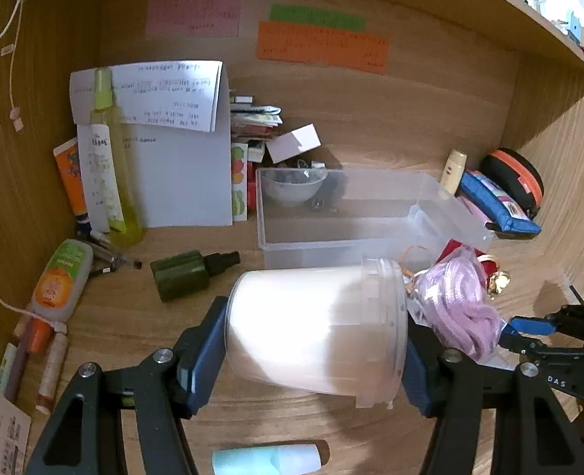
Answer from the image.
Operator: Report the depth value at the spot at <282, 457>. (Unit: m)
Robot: 0.140 m.
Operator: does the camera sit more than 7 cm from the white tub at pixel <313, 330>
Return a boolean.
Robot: True
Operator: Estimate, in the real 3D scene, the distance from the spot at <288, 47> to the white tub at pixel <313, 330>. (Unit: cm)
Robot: 39.0 cm.
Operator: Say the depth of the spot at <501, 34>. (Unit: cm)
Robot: 28.1 cm.
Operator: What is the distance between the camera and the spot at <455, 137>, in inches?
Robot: 16.6 in.
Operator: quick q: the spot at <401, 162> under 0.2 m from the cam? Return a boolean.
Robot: False
